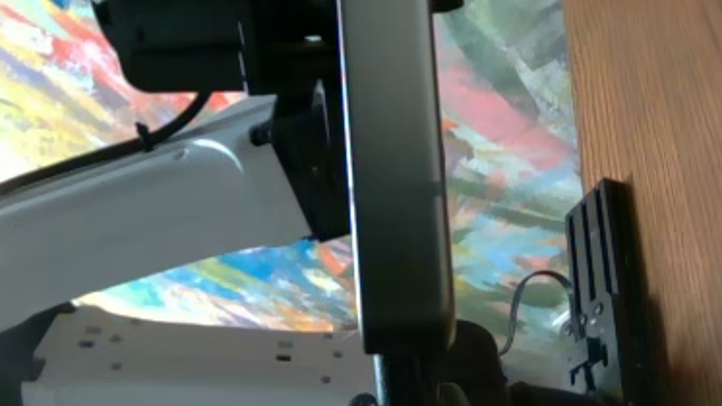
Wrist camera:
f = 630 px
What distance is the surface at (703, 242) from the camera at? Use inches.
I'd estimate 15.0 inches.
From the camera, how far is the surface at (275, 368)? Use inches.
Its depth is about 12.9 inches.
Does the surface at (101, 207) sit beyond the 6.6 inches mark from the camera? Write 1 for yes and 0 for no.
1
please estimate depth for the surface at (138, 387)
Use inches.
About 12.3 inches from the camera.
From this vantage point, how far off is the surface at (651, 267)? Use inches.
The camera is 16.8 inches from the surface at (651, 267).
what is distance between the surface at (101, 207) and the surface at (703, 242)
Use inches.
Approximately 13.5 inches.
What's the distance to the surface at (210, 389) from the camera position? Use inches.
Its depth is about 12.5 inches.
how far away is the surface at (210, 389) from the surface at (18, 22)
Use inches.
Around 32.9 inches.
